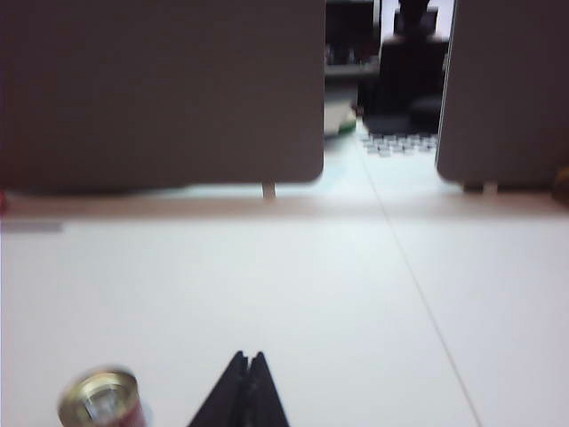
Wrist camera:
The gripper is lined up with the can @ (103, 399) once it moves 12.8 cm left and 18.7 cm down.
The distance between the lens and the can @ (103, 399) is 29.3 cm.
